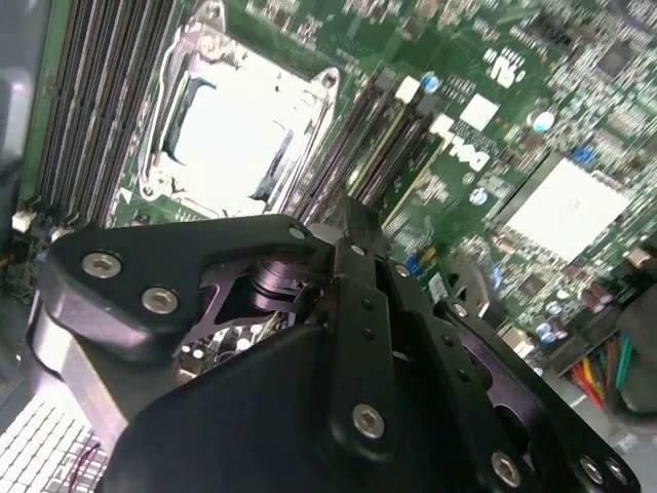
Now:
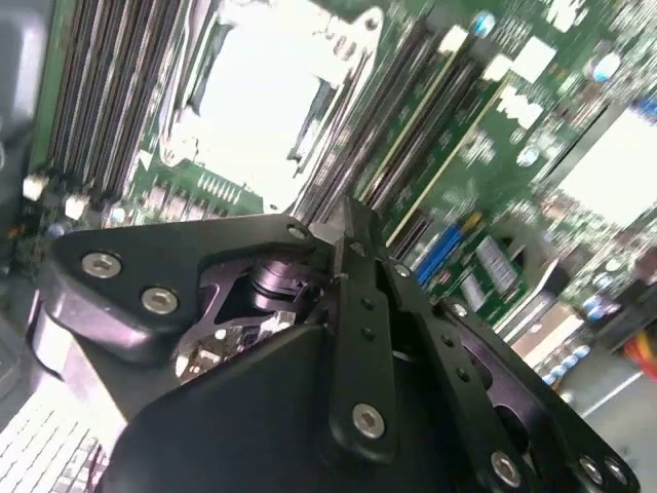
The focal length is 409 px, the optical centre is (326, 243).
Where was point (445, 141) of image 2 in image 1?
[398, 185]
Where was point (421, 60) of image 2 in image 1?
[376, 112]
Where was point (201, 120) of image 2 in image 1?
[177, 162]
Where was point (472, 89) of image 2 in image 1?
[423, 139]
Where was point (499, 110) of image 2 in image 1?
[451, 154]
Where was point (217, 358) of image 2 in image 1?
[195, 376]
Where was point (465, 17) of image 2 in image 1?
[414, 76]
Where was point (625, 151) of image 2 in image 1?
[565, 195]
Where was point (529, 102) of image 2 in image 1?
[476, 150]
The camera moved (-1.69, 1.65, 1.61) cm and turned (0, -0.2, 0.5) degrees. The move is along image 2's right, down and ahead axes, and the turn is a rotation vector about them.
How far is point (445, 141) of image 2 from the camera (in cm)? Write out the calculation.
Match in image 1: (398, 185)
Lens distortion: small
With the camera's turn undone = (398, 185) rotated by (0, 0.2, -0.5) degrees = (399, 184)
Shift in x = 399 - 445 = -46 px
Pixels from centre = 399 - 326 = 73 px
Depth = (focal length · move right - pixels from centre · move ahead) / shift = (409 · (-1.69) - 73 · 1.61) / (-46) = (-691.21 - 117.53) / (-46) = -808.74 / (-46) = 17.6 cm
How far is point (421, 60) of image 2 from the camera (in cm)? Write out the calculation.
Match in image 1: (376, 112)
Lens distortion: small
With the camera's turn undone = (376, 112) rotated by (0, 0.2, -0.5) degrees = (376, 112)
Shift in y = 112 - 60 = 52 px
Pixels from centre = 112 - 243 = -131 px
Depth = (focal length · move down - pixels from centre · move ahead) / shift = (409 · 1.65 - (-131) · 1.61) / 52 = (674.85 - (-210.91)) / 52 = 885.76 / 52 = 17.0 cm
